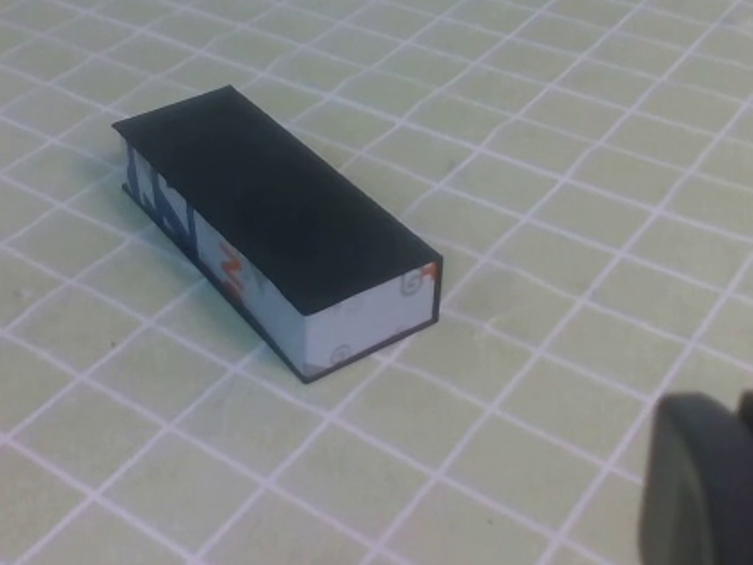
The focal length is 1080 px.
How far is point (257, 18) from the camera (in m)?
0.67
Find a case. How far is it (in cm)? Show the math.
Location: (275, 223)
Opposite edges: (212, 282), (333, 168)
Apparent size = sqrt((333 - 212)^2 + (282 - 168)^2) = 166 px
Actual size: about 7.4 cm
Distance = focal length * actual size / apparent size = 1080 * 7.4 / 166 = 48.1 cm
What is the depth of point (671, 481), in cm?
10.5
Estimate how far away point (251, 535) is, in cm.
37.0
